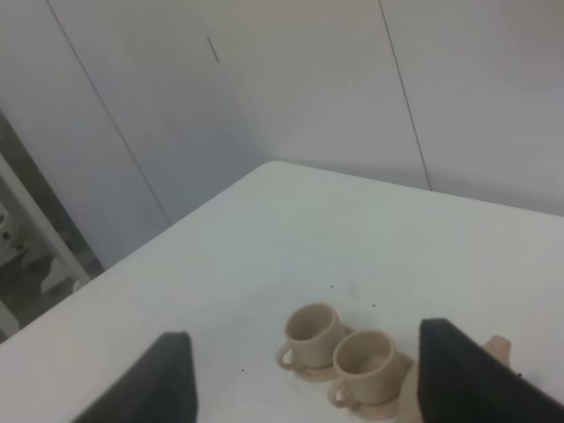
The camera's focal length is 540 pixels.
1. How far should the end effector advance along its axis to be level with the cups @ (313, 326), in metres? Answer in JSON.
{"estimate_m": 0.353}
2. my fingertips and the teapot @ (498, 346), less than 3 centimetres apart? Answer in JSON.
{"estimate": false}
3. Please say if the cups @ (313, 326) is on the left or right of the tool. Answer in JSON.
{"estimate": "right"}
